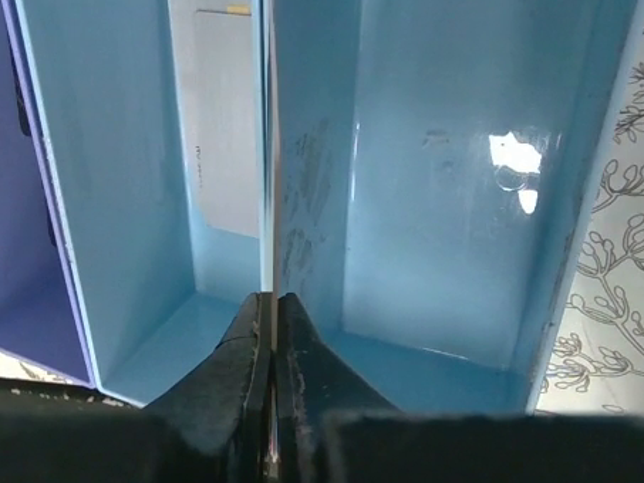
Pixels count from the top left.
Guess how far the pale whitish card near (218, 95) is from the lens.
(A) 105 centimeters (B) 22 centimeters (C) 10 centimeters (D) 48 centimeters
(B) 22 centimeters
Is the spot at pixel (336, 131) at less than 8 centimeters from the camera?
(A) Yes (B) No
(B) No
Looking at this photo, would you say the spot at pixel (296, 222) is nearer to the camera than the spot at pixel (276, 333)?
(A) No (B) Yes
(A) No
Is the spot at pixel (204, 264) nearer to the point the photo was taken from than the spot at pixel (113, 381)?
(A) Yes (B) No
(B) No
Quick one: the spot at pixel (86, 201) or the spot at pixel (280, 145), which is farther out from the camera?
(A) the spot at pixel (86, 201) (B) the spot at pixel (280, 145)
(A) the spot at pixel (86, 201)
